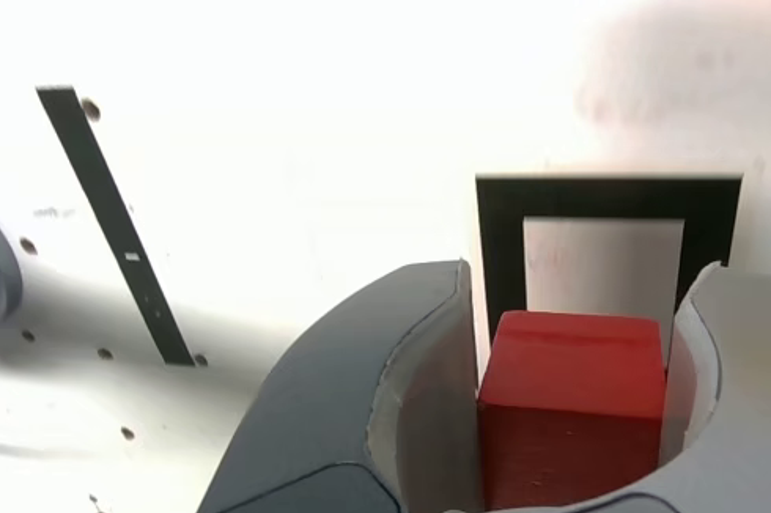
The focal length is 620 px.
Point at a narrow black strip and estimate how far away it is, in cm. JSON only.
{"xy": [60, 103], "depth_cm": 26.3}
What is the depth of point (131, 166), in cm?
27.3
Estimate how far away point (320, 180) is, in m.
0.256
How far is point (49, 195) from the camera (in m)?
0.294
